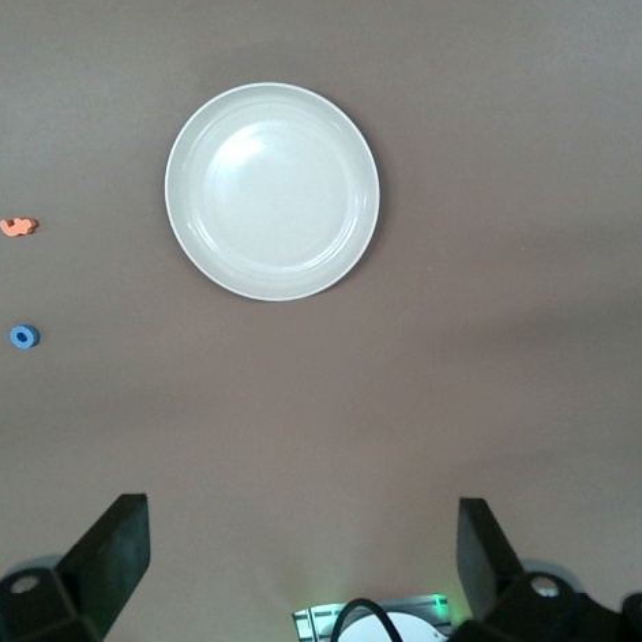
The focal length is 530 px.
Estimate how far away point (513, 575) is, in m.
0.112
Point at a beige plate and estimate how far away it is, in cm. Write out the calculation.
Pixel: (271, 191)
Endpoints: (272, 83), (272, 300)
Size in pixels = 300 - 83 = 217 px
Physical size: about 19.9 cm
Distance = focal length * physical size / size in pixels = 530 * 19.9 / 217 = 48.6 cm
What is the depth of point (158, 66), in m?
0.477
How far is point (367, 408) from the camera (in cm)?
57.9
